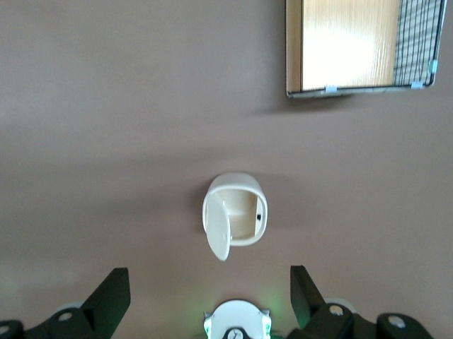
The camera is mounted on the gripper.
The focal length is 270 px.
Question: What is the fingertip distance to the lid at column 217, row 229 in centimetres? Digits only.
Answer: 41.3

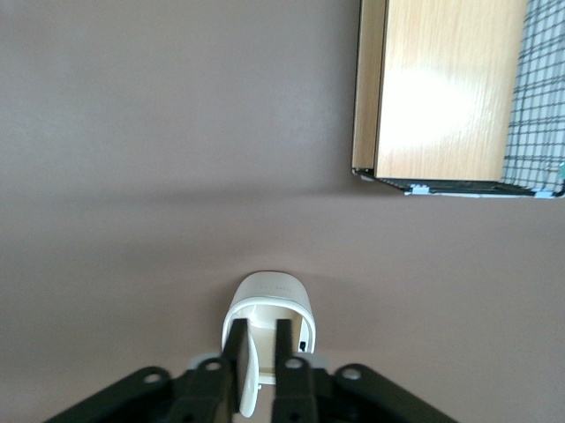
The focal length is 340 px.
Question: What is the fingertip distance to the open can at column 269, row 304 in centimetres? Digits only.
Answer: 32.6

